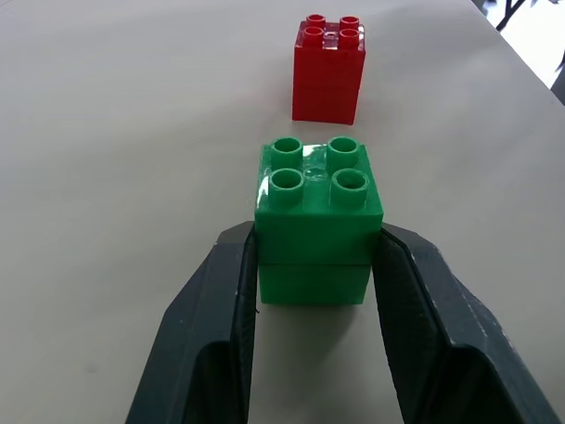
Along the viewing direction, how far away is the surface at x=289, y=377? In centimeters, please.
It's about 9.6 centimeters away.

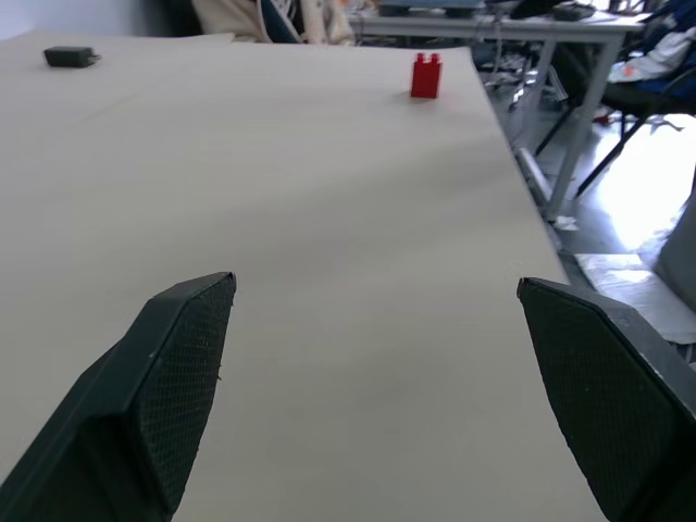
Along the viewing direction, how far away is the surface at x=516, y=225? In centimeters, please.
It's about 27.6 centimeters away.

